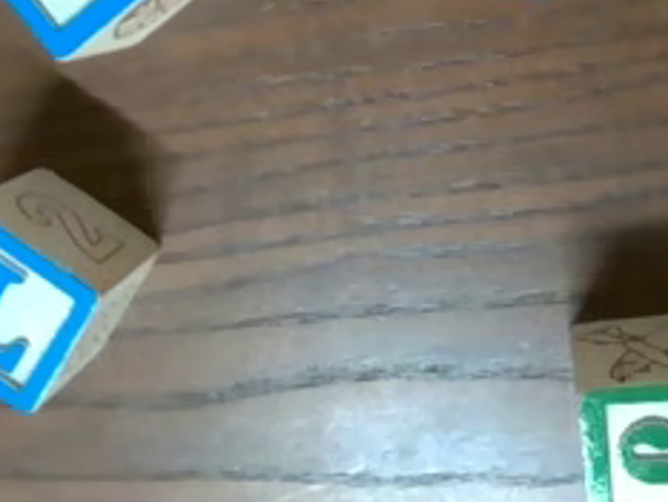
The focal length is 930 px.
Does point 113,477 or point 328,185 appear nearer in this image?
point 328,185

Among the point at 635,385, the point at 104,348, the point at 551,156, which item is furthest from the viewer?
the point at 104,348

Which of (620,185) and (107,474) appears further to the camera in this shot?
(107,474)

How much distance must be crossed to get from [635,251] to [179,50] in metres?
0.096

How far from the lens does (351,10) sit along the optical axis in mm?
174

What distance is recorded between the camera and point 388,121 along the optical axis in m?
0.179

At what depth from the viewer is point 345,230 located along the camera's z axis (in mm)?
187

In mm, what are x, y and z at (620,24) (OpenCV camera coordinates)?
(53, -41, 165)

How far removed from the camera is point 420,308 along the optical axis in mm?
189

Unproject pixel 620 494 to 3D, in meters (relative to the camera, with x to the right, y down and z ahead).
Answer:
(0.051, 0.043, 0.160)

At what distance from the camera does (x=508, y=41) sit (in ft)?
0.558

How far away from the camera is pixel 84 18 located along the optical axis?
0.153m

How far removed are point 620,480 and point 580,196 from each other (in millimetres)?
53

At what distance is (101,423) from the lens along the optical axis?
0.210 m

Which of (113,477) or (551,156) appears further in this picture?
(113,477)

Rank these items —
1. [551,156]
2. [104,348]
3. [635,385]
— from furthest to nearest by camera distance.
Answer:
[104,348]
[551,156]
[635,385]

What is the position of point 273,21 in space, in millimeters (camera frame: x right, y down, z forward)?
(-11, -43, 177)

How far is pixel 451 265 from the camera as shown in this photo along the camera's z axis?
18.5 cm

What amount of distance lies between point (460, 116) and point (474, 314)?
0.040 metres

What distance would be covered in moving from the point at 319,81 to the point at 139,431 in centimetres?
8.8

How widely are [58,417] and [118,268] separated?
0.173 ft

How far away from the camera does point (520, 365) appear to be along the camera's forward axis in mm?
188

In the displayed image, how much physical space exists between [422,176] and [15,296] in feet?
0.255
